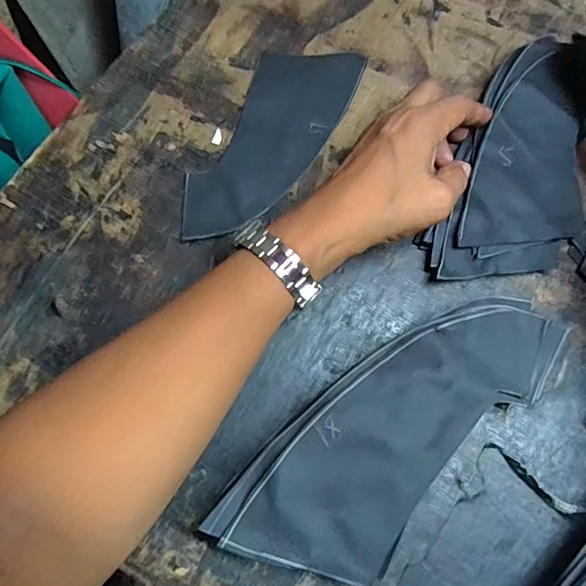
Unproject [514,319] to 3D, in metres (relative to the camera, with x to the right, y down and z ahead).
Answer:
(0.123, 0.014, 0.267)

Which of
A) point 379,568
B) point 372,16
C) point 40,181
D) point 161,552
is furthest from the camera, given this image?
point 372,16

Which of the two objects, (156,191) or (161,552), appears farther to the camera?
(156,191)

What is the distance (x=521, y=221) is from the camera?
0.971 feet

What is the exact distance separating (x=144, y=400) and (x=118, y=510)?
5.3 cm

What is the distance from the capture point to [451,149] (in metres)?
0.323

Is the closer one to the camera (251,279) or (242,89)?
(251,279)

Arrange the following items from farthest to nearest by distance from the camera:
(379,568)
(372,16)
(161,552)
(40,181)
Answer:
(372,16) → (40,181) → (161,552) → (379,568)

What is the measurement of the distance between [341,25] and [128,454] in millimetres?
321

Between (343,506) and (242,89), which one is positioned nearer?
(343,506)

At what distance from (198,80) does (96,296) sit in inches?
6.52

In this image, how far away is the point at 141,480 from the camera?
0.237 m

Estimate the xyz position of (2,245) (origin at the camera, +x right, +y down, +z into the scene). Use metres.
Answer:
(-0.182, -0.030, 0.309)

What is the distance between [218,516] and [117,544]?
4.9cm

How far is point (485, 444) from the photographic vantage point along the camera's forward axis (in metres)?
0.289

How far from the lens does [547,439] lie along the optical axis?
29.1 cm

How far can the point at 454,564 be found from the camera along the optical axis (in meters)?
0.275

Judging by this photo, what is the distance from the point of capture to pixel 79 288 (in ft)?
0.997

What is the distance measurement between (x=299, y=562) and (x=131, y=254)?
0.649 ft

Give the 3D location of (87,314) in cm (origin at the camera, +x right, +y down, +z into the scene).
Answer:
(-12.4, 1.2, 30.1)

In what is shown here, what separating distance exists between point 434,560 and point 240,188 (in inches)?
9.67

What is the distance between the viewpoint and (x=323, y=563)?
0.801 feet

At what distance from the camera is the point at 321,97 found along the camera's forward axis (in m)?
0.336
